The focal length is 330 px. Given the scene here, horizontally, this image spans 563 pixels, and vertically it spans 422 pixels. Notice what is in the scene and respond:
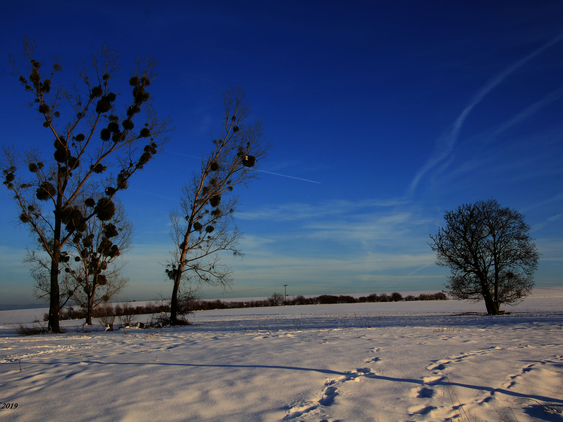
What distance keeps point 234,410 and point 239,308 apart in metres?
56.7

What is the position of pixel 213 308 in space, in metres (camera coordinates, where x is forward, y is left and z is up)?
(57.59, 11.86, -16.92)

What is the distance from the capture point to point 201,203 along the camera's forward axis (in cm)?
1852

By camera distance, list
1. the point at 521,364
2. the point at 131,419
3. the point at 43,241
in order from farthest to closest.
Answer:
the point at 43,241 → the point at 521,364 → the point at 131,419

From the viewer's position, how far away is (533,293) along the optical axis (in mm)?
78656

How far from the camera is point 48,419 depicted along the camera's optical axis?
3.36 metres

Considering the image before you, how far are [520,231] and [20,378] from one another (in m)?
23.4

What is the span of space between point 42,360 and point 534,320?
17301 mm

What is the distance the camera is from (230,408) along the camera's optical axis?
355cm

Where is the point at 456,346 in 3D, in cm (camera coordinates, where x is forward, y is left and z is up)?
(684, -356, -277)

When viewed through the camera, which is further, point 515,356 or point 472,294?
point 472,294

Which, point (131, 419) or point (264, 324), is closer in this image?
point (131, 419)

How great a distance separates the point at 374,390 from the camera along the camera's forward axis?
13.3ft

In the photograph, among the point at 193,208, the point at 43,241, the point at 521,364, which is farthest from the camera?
the point at 193,208

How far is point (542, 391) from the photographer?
13.3 ft

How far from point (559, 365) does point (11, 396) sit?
7.60 meters

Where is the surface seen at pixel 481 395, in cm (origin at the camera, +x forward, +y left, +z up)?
(387, -231, -213)

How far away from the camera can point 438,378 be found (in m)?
4.50

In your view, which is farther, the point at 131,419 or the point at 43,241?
the point at 43,241

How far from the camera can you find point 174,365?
218 inches

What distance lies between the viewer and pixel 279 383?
14.2 feet

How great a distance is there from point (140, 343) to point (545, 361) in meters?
8.89

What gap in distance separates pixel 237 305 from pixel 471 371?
62080 mm
